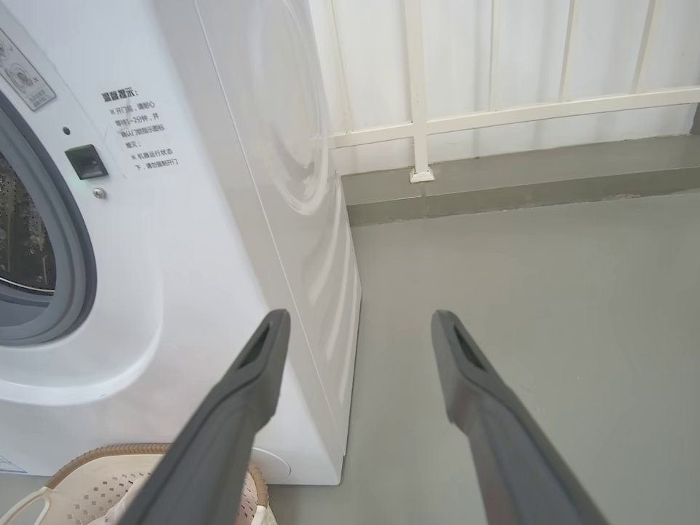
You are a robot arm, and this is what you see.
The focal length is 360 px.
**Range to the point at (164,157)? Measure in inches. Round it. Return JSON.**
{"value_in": 8}

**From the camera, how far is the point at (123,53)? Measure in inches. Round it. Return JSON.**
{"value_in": 7}

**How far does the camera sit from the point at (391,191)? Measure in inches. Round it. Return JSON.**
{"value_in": 40}

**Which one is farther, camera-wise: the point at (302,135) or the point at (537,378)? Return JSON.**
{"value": "point at (537,378)"}

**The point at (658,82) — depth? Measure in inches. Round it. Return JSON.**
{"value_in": 37}

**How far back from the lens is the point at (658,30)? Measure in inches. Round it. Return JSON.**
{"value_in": 34}

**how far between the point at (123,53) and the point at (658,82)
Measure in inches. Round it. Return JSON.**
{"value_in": 50}

